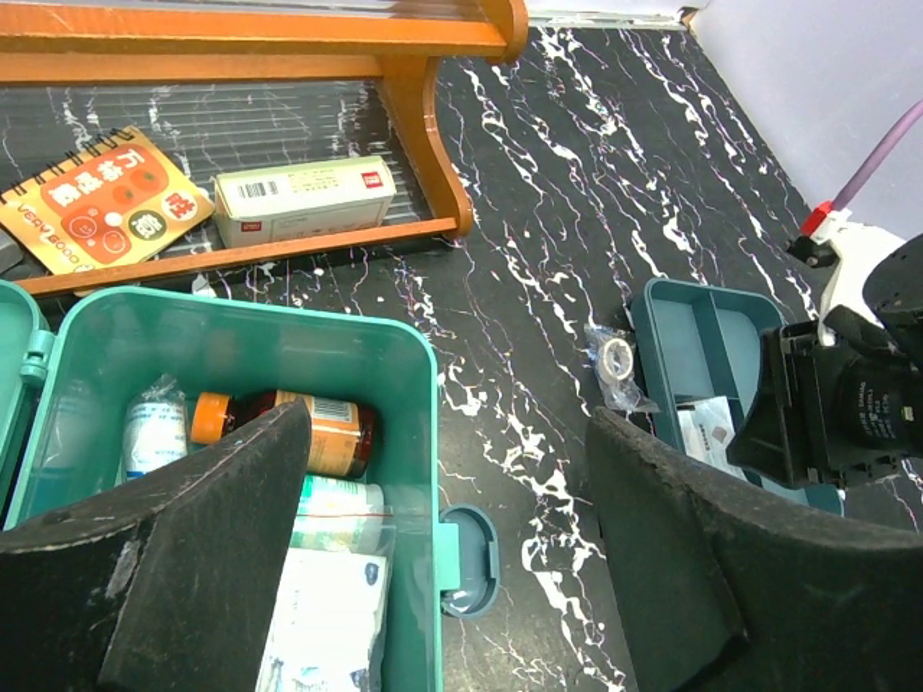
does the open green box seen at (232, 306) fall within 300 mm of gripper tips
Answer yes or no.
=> yes
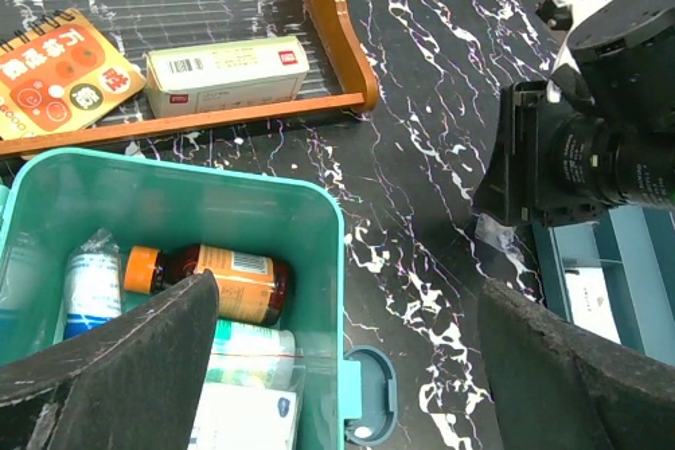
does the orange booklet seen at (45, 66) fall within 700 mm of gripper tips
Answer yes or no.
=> yes
